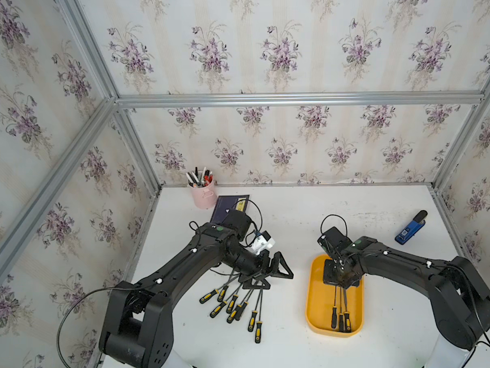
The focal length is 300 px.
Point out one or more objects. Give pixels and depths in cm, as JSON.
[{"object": "pink pen cup", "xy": [202, 185], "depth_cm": 105.5}, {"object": "blue black stapler", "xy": [418, 221], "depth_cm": 105.0}]
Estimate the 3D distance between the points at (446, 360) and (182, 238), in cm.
57.7
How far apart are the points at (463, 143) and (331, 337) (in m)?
0.840
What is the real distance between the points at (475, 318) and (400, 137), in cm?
79.5
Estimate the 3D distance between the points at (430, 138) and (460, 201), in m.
0.277
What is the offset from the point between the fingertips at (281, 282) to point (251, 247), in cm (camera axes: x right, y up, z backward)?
-7.8, 9.6, 1.8
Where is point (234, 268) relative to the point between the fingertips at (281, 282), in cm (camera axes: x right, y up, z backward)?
-11.1, 5.0, 7.2
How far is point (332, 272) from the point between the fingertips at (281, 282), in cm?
14.7
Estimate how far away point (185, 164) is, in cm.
118.8
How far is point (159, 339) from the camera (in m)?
0.446
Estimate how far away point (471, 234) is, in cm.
107.6
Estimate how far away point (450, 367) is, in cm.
58.3
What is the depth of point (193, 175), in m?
1.110
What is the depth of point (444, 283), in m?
0.482
